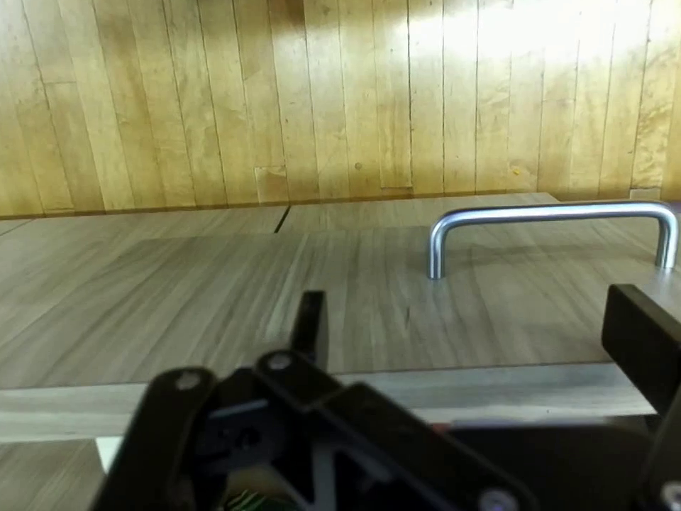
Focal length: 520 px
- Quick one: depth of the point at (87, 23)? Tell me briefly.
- About 0.885 metres.
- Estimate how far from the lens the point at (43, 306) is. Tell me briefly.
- The depth is 0.555 metres.
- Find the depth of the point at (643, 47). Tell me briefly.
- Depth: 0.843 metres.
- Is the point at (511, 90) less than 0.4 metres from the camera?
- No.
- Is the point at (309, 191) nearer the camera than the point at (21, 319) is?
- No.
